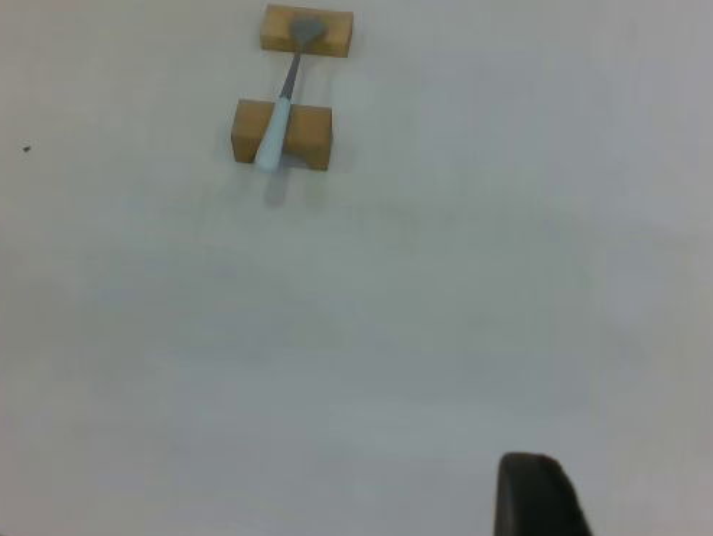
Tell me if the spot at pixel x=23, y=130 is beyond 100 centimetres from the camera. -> no
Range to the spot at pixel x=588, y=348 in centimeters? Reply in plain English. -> The distance between the lens and the spot at pixel x=588, y=348 is 50 centimetres.
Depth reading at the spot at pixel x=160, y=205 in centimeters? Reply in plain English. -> The distance from the camera to the spot at pixel x=160, y=205 is 55 centimetres.
